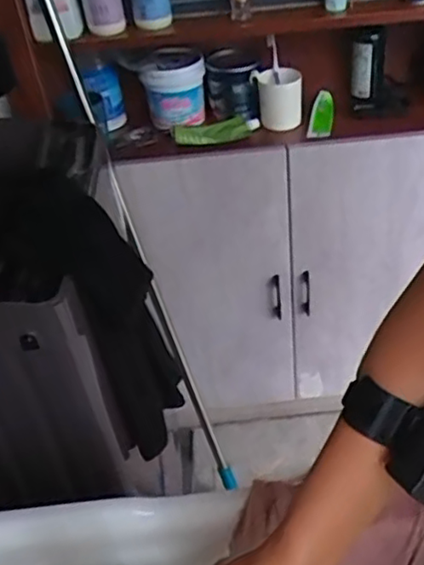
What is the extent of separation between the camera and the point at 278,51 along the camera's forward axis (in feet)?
4.127

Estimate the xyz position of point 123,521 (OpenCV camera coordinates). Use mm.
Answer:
(-82, 225, 599)

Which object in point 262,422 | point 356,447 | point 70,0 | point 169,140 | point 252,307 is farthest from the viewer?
point 262,422

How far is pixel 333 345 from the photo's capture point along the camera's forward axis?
1485mm

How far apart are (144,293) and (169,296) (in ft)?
1.417

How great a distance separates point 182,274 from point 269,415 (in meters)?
0.550

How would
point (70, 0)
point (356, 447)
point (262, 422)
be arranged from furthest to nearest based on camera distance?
1. point (262, 422)
2. point (70, 0)
3. point (356, 447)

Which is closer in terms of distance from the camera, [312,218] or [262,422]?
[312,218]

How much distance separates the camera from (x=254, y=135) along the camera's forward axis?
4.074 ft

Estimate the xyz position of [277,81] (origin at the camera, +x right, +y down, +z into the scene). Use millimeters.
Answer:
(129, -389, 1251)

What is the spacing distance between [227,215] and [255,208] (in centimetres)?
5.7

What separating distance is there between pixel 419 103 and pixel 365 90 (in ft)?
0.402

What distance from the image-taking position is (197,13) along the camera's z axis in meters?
1.130

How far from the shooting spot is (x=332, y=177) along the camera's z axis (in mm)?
1220

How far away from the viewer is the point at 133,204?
119.8 cm

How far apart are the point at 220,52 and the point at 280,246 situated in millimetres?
402

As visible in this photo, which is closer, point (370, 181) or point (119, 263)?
point (119, 263)

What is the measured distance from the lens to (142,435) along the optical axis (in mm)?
942

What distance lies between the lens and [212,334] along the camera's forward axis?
1386 mm

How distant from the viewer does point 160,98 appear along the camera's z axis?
4.098 feet

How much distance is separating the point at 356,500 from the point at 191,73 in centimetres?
101.7

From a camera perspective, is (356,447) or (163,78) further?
(163,78)

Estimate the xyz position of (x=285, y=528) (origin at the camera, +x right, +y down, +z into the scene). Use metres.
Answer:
(0.053, 0.176, 0.449)
